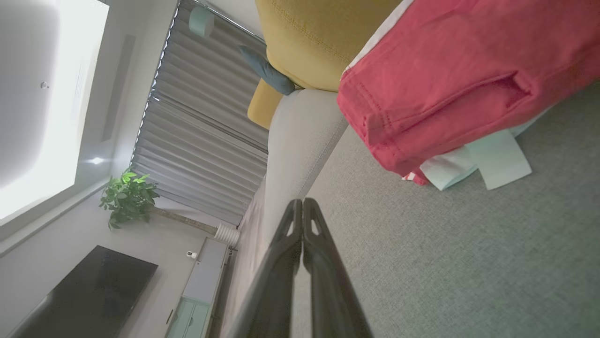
Q: How much is the distance from pixel (82, 197) to pixel (88, 315), in metres?
A: 1.92 meters.
Q: How much is the distance from pixel (182, 27) to pixel (61, 119), in metres?
A: 1.91 meters.
Q: How much is the distance from pixel (59, 136) to pixel (57, 144), in metres?
A: 0.11 meters.
Q: What depth would a depth sensor at the camera report for pixel (196, 84), in metres?
A: 3.44 meters.
Q: What is the depth value of pixel (59, 136), in metres?
A: 2.53 meters.
